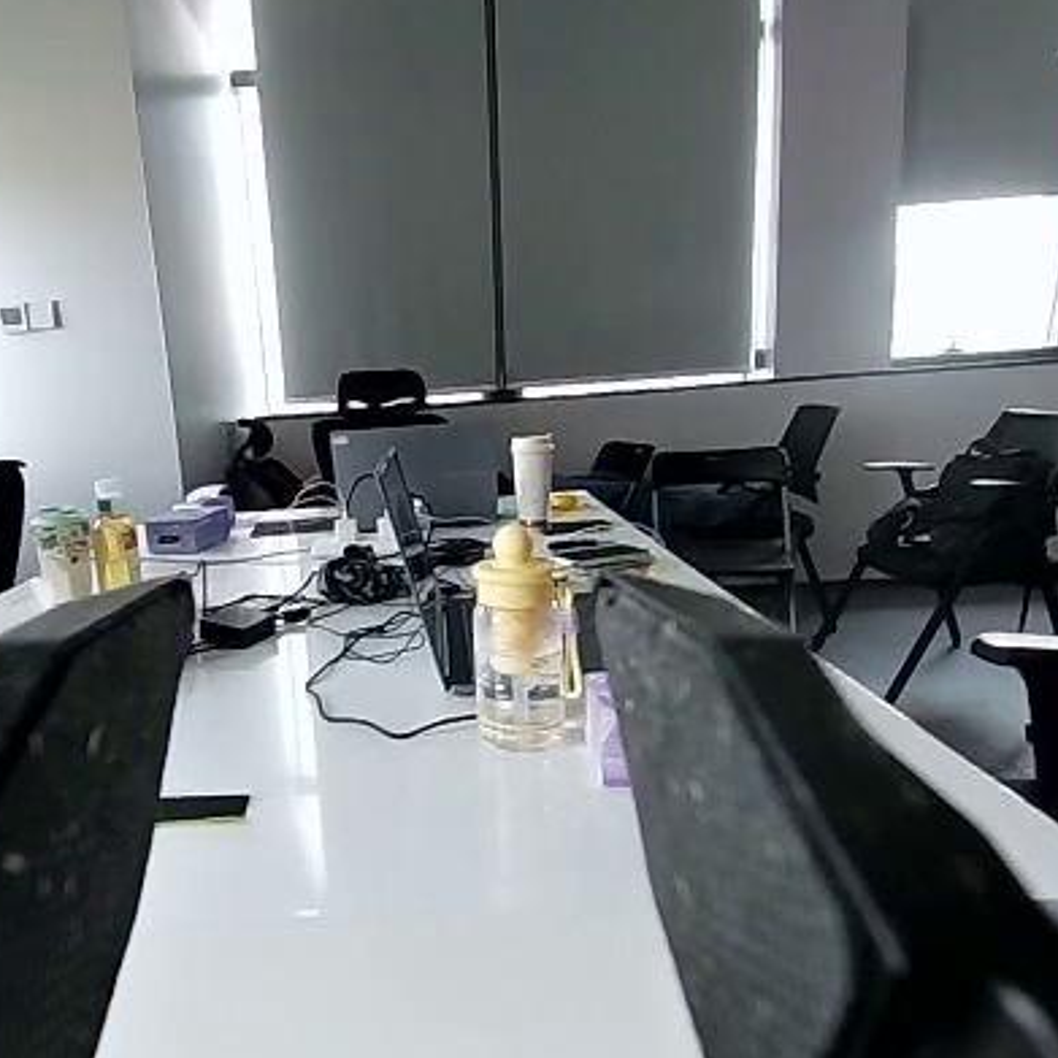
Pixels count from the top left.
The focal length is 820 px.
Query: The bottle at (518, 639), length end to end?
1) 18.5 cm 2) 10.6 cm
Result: 1
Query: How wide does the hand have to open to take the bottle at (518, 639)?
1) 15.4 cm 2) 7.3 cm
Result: 2
